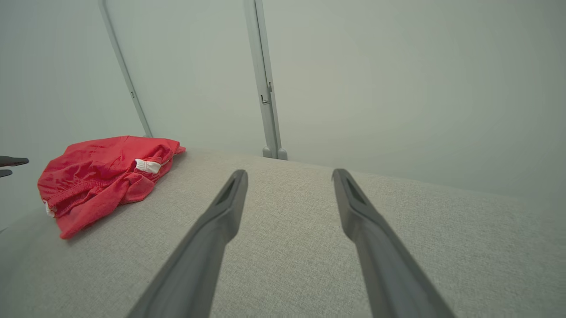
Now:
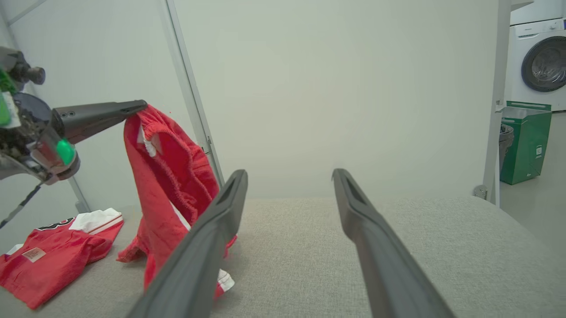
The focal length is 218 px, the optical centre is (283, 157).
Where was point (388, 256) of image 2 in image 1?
on the gripper
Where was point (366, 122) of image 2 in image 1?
[494, 85]
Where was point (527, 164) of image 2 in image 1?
out of view
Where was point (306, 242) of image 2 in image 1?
hidden
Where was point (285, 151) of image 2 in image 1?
[360, 112]
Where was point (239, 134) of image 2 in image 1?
[306, 84]
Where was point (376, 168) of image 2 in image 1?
[487, 154]
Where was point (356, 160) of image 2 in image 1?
[459, 138]
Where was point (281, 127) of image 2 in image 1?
[361, 79]
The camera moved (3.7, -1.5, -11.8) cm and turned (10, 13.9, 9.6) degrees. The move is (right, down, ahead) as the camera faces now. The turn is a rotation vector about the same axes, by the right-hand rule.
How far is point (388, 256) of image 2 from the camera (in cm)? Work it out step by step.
Same point in image 1: it moves with the camera, so can't triangulate
Depth ~ 6.5 cm
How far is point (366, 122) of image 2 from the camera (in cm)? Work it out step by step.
Same point in image 1: (494, 85)
Lens distortion: too large to triangulate
Depth ~ 66.0 cm
